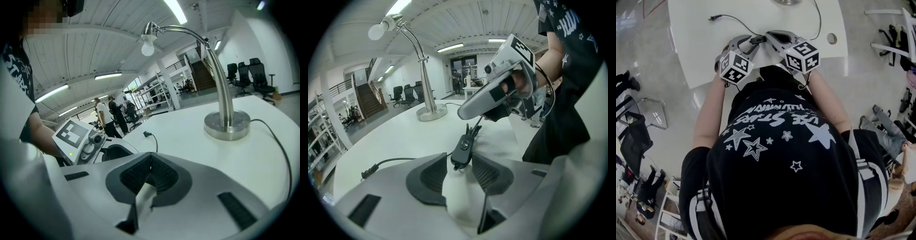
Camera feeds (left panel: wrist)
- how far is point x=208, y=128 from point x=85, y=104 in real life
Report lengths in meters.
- Somewhere around 6.343 meters.
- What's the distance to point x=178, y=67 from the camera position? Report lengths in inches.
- Maybe 162.9 inches.
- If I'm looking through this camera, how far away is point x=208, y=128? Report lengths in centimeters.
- Depth: 18.6 centimeters.
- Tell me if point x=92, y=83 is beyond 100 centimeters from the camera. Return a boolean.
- True
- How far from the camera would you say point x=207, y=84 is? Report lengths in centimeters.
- 339.6 centimeters from the camera.
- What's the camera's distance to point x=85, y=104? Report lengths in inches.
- It's about 159.8 inches away.
